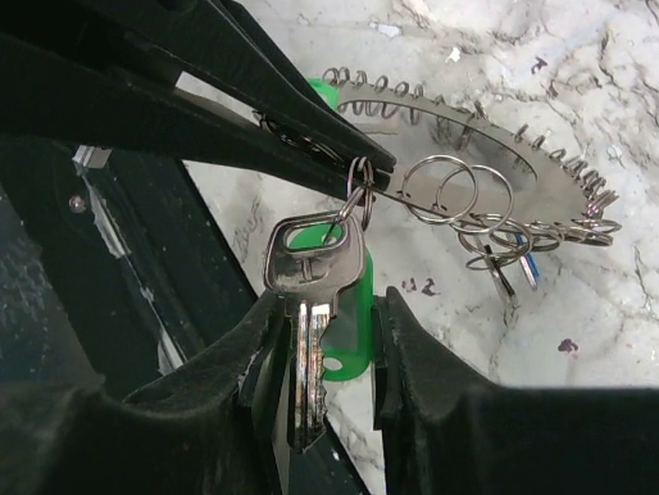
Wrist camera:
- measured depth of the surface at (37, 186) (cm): 36.1
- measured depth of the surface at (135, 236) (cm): 33.9
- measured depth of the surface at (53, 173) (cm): 35.7
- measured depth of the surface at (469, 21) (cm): 27.3
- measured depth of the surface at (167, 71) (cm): 12.3
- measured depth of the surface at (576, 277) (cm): 25.9
